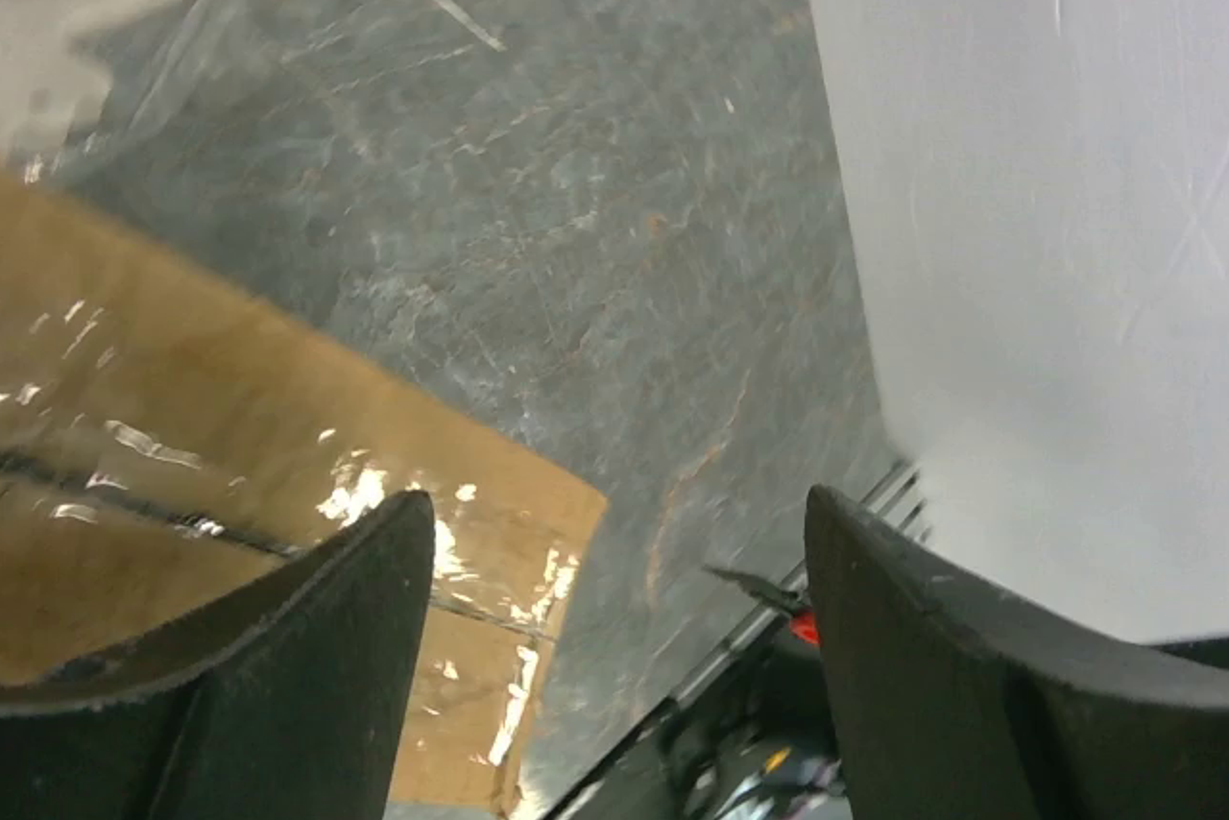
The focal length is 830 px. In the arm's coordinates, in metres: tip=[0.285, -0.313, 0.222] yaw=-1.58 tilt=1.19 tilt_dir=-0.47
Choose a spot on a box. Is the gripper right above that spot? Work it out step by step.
Box: pixel (89, 436)
Going straight down, the gripper lands at: (461, 500)
Error right in the image ≈ -0.072 m
Error up in the image ≈ 0.010 m
Image right, in the arm's axes = (cos(yaw), sin(yaw)) = (cos(-1.58), sin(-1.58)) = (-0.009, -1.000)
Image up, in the arm's axes = (-sin(yaw), cos(yaw)) = (1.000, -0.009)
Move = error right × image right + error up × image up = -0.072 × (-0.009, -1.000) + 0.010 × (1.000, -0.009) = (0.011, 0.072) m
Goal = tip + move = (0.285, -0.313) + (0.011, 0.072) = (0.296, -0.241) m
Distance to move = √(0.011² + 0.072²) = 0.073 m
Lined up (within 0.02 m)? 0.073 ≥ 0.02, so no
